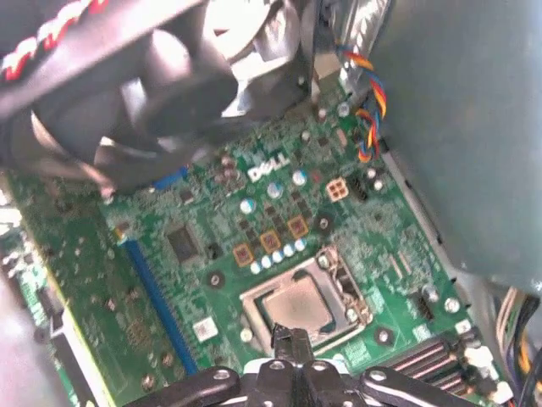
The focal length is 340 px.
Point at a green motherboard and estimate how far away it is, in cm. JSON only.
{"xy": [283, 231], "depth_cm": 20.5}
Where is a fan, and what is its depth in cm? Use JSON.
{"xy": [140, 92], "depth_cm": 9.8}
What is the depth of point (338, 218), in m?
0.204
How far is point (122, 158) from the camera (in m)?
0.139
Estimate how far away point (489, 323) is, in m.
0.203
